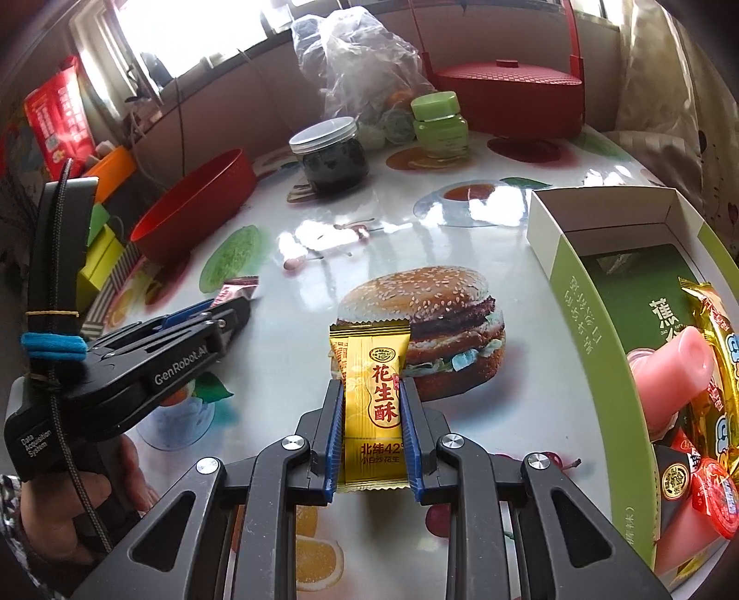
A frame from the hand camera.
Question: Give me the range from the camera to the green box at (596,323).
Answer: 0.090 m

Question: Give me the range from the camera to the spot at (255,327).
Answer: 0.185 m

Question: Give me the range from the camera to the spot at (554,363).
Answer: 0.113 m

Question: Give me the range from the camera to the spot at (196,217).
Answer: 0.281 m

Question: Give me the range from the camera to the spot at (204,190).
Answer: 0.271 m

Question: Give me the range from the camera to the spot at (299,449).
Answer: 0.074 m

